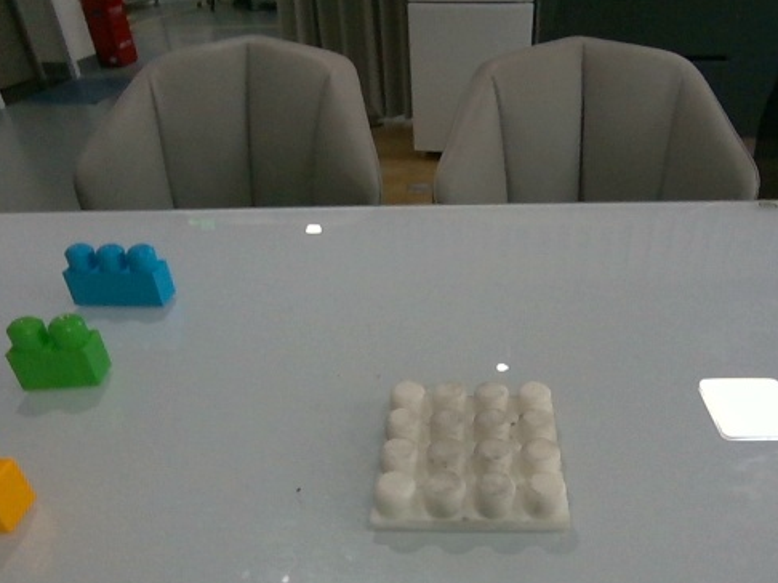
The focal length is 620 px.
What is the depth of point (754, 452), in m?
0.457
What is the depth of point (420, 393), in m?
0.477
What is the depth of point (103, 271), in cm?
60.6
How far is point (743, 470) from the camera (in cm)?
44.2
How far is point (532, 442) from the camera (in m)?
0.433
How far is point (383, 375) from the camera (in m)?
0.545
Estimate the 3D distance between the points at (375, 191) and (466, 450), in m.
0.591
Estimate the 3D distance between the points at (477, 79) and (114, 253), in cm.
63.3
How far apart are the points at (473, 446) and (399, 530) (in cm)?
7.7
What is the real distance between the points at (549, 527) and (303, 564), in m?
0.157
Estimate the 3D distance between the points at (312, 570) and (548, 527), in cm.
15.0
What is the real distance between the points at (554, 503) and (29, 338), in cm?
43.1
